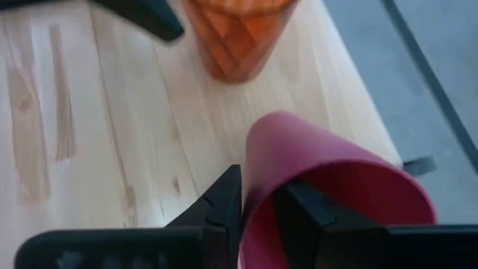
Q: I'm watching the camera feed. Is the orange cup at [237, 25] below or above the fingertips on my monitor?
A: Above.
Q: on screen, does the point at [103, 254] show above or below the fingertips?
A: Below.
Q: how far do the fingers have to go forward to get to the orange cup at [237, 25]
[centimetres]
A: 6.1 centimetres.
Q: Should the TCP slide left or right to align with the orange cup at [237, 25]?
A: Left.
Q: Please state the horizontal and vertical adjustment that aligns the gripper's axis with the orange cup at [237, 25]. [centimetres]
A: 1.1 centimetres to the left, 6.5 centimetres up.
